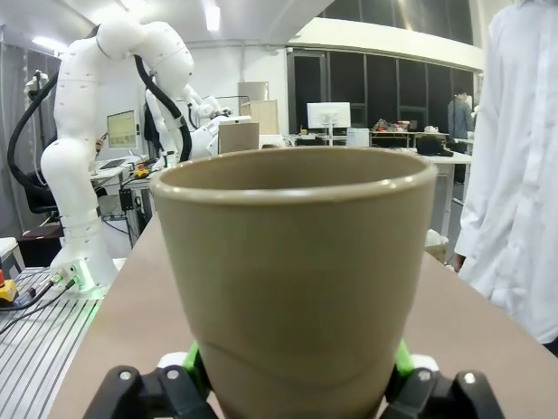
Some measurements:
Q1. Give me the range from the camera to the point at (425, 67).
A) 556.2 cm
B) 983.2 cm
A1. A

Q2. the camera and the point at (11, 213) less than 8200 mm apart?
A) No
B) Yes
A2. B

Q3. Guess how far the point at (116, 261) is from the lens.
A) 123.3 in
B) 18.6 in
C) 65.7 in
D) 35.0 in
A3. D

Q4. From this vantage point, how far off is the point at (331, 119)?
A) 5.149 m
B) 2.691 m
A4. A

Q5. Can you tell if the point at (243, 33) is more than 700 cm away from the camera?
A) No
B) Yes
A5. A

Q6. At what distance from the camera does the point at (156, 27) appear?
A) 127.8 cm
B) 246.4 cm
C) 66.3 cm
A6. C

